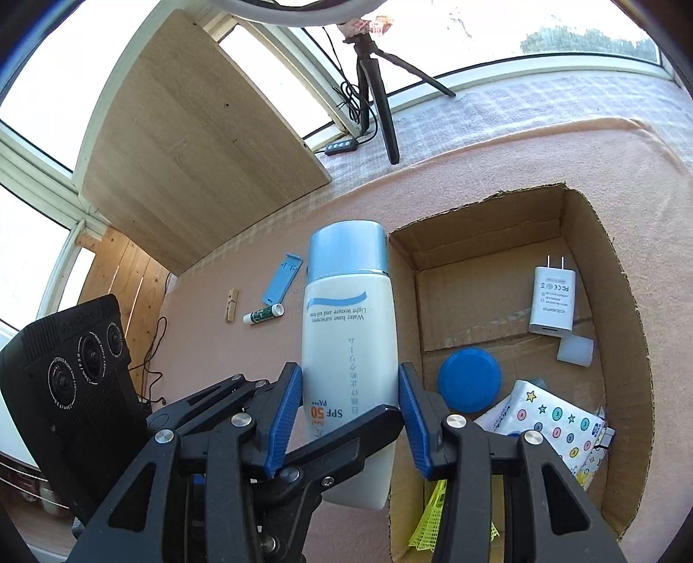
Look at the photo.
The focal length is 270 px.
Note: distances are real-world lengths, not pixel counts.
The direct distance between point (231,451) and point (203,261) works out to 0.63 meters.
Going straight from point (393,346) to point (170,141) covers 0.49 meters.
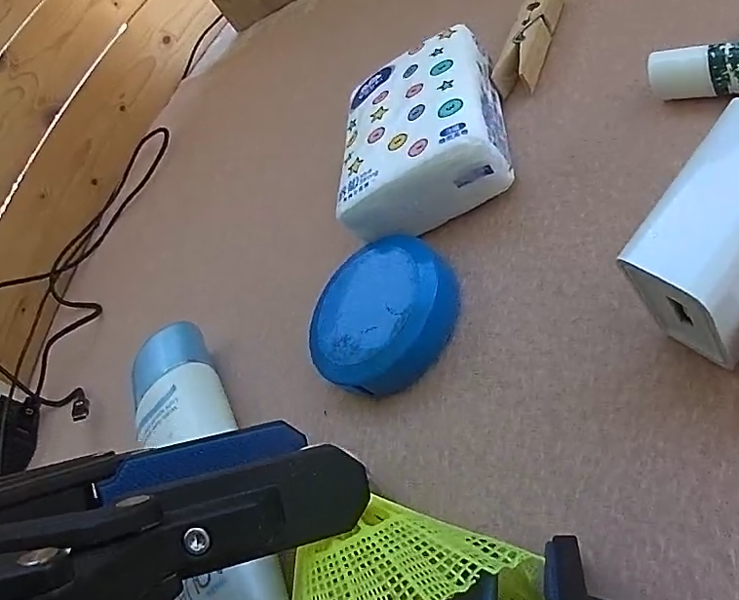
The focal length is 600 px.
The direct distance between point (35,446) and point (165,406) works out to 0.28 meters.
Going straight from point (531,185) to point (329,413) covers 0.10 meters.
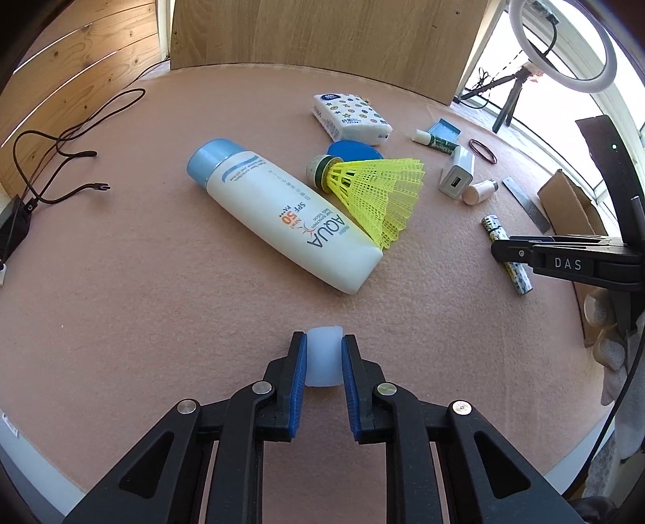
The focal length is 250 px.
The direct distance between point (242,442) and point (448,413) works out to 0.06 meters.
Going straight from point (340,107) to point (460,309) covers 0.21 meters.
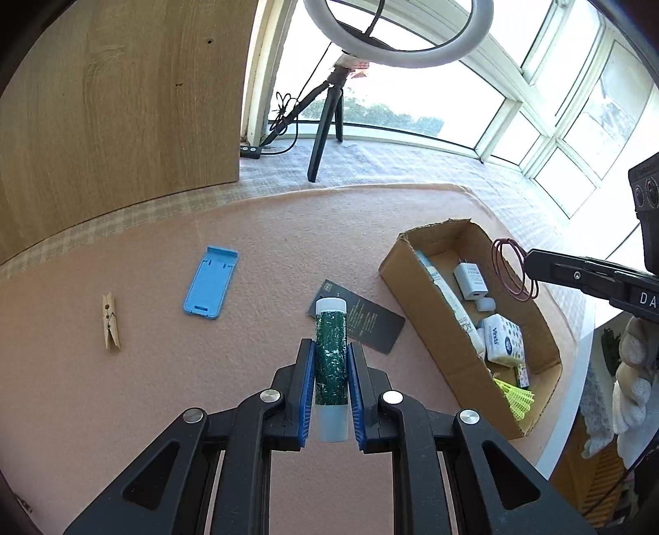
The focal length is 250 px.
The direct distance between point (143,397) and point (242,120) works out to 0.44 meters.
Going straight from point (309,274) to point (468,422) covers 0.23 meters.
